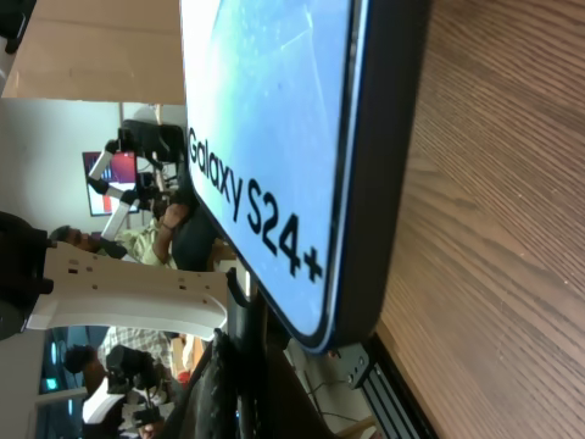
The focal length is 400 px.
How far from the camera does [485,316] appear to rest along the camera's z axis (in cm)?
32.8

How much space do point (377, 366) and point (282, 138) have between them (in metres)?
0.433

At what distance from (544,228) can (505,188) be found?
4.0 centimetres

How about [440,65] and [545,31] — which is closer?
[545,31]

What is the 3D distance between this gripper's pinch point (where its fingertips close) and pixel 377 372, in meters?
0.386

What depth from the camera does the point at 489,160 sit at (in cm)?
31.5

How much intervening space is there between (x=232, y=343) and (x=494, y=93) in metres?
0.300

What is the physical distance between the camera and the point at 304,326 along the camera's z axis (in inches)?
2.07

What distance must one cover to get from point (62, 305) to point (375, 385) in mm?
330

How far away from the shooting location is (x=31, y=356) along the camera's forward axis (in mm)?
3890

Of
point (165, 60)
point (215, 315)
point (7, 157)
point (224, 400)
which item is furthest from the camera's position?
point (7, 157)

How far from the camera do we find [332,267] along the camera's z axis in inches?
1.75

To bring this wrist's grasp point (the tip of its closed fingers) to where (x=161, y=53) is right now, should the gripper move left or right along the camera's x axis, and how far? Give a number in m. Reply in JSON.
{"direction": "left", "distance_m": 0.257}

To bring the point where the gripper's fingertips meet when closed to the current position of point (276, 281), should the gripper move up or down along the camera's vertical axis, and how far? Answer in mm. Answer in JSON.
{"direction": "up", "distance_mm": 25}

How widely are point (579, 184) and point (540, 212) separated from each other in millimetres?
30

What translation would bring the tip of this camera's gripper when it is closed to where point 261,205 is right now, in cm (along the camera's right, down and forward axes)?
(0.4, -3.7, -3.4)

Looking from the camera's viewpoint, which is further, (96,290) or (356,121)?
(96,290)

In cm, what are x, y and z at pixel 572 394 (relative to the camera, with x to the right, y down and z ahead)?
(17.9, 11.3, 27.1)

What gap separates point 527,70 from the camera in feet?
0.932

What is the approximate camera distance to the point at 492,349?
323 millimetres

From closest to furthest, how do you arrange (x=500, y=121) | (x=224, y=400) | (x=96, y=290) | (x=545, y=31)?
(x=224, y=400), (x=545, y=31), (x=500, y=121), (x=96, y=290)

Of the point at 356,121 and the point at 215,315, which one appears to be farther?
the point at 215,315

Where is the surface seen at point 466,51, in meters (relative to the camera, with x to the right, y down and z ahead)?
(0.138, -0.134, 0.328)

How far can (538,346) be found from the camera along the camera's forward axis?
0.951 ft

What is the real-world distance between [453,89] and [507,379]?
23.3 centimetres

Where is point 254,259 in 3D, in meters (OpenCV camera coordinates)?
(-0.007, 0.007, 0.067)

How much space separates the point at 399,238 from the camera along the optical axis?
419 millimetres
